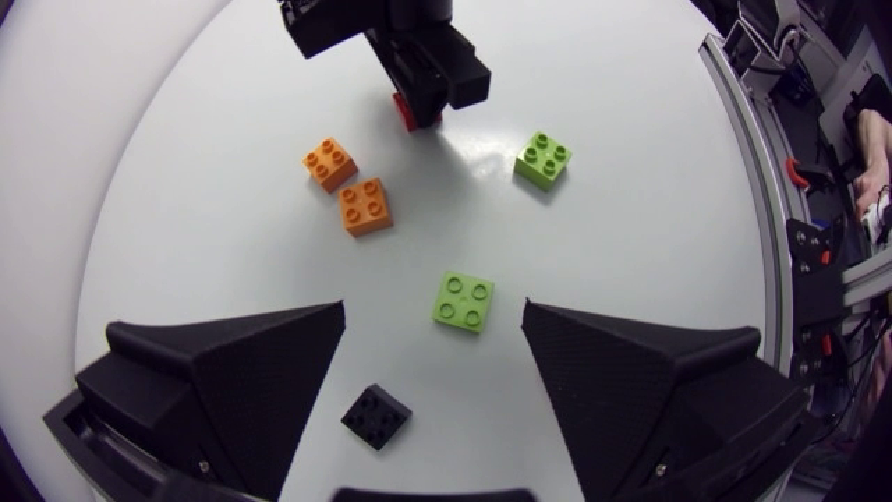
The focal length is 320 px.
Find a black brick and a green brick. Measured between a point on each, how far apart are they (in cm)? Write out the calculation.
Black brick: at (378, 417), depth: about 16.5 cm
Green brick: at (463, 299), depth: about 18.4 cm
Offset across the image: about 8.8 cm
Depth offset = 18.4 - 16.5 = 1.9 cm
Total distance = sqrt(offset across the image^2 + depth offset^2) = sqrt(8.8^2 + 1.9^2) = 9.0 cm
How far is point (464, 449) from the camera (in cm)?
16.8
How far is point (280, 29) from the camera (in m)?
0.352
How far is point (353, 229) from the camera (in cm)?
21.4
